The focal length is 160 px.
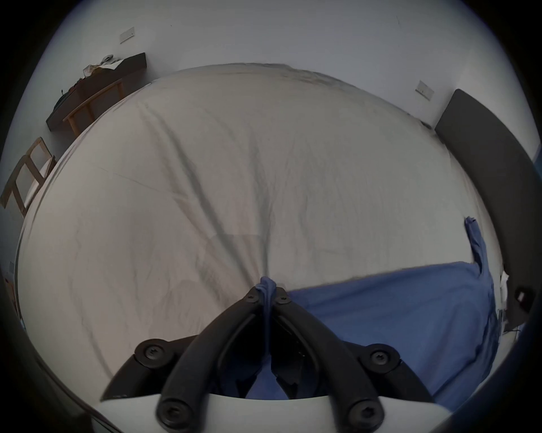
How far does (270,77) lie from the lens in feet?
1.550

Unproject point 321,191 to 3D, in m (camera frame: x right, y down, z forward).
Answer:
(0.055, -0.028, 0.166)

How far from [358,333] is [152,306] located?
0.162m

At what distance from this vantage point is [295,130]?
0.232 metres

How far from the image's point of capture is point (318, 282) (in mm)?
116

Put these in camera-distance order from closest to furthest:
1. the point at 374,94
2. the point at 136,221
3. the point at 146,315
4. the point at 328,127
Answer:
the point at 146,315 → the point at 136,221 → the point at 328,127 → the point at 374,94

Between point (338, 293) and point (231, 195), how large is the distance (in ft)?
0.423

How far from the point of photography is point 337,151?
214 mm

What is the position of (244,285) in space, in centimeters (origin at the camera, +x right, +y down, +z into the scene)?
(-2.0, 5.0, 11.0)

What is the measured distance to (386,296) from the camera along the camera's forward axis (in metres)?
0.112

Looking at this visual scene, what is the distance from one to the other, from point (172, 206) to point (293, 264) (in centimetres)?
12.4

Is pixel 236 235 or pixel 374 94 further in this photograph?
pixel 374 94

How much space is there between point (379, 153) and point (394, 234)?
0.175 metres

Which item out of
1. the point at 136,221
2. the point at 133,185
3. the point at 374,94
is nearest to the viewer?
the point at 136,221

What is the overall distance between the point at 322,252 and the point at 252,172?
10.8 cm

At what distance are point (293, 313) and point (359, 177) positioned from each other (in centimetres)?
18.9

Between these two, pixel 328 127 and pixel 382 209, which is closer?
pixel 382 209

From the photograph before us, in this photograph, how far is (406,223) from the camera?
0.160m

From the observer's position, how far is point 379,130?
0.311 meters

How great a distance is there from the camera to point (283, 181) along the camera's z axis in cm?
16.7

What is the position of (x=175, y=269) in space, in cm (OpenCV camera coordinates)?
(-7.6, 4.2, 10.8)

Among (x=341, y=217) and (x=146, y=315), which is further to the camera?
(x=341, y=217)

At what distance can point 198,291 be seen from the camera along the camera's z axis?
103 millimetres
